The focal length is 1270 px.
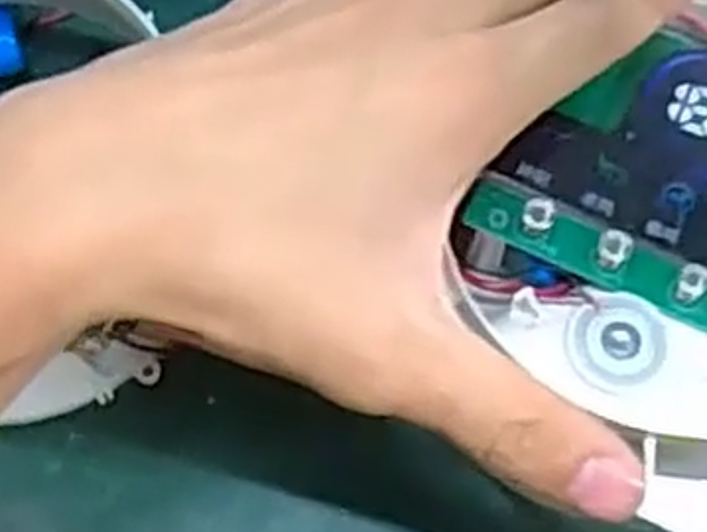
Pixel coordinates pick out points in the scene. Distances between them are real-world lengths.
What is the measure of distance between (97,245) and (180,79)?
0.037 meters

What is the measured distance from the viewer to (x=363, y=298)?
23.9 cm

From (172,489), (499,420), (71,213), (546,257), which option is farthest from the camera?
(172,489)

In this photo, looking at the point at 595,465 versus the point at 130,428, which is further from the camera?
the point at 130,428

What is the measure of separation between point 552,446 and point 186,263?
0.079 metres

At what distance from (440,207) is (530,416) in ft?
0.143

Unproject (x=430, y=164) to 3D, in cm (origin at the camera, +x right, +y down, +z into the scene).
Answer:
(1.5, -1.9, 24.3)

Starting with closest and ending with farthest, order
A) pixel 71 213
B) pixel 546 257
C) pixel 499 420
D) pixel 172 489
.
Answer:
pixel 71 213, pixel 499 420, pixel 546 257, pixel 172 489

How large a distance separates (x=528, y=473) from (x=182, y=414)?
0.135 metres

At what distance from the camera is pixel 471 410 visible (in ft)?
0.803

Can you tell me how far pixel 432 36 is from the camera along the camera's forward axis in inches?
9.89

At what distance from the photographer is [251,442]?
35.4cm

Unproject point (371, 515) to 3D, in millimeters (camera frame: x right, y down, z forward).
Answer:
(5, 66, 346)

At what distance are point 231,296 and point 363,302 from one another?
0.98 inches

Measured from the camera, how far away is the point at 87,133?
22.8 cm

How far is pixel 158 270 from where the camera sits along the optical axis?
0.750 feet

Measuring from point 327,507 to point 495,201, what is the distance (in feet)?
0.358

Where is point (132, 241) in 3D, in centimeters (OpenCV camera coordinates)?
(-3.9, -0.4, 22.5)

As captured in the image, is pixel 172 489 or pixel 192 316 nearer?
pixel 192 316

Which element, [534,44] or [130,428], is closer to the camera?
[534,44]

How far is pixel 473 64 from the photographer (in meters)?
0.251

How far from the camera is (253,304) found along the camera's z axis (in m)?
0.234

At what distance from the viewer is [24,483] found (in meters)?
0.350
